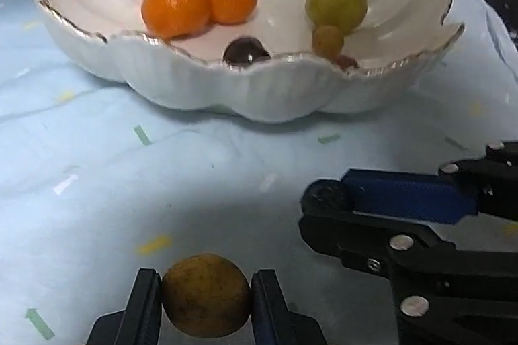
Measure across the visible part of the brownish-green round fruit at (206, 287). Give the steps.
Actual size ~ 2.5 cm
Edges: (205, 253), (208, 337)
Size in the image = sqrt((208 - 205)**2 + (337 - 253)**2) = 84 px
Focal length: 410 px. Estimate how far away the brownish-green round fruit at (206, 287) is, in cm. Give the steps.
Distance = focal length * actual size / size in the image = 410 * 2.5 / 84 = 12.2 cm
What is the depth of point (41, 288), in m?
0.156
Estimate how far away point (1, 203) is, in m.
0.182
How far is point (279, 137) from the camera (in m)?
0.223
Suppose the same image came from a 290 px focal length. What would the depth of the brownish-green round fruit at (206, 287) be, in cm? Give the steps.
Distance = focal length * actual size / size in the image = 290 * 2.5 / 84 = 8.6 cm
